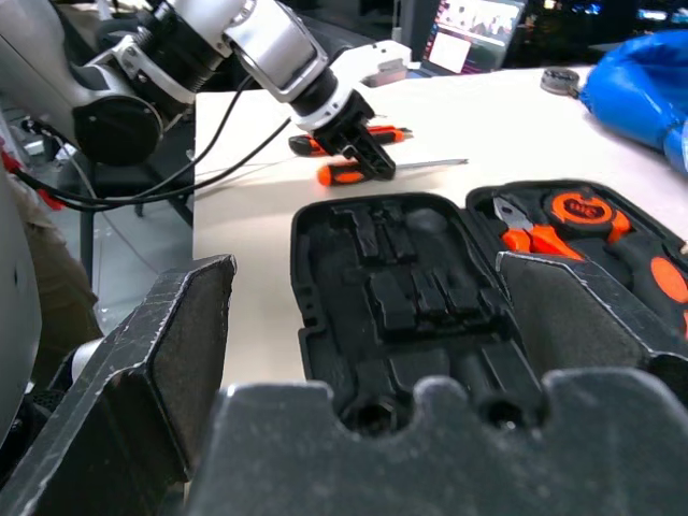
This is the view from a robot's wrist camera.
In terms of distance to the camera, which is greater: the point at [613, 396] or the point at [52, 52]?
The point at [52, 52].

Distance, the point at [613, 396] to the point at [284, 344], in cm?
~23.4cm.

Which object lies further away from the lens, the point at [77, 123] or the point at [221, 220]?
The point at [221, 220].

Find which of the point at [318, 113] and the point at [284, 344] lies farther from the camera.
The point at [318, 113].

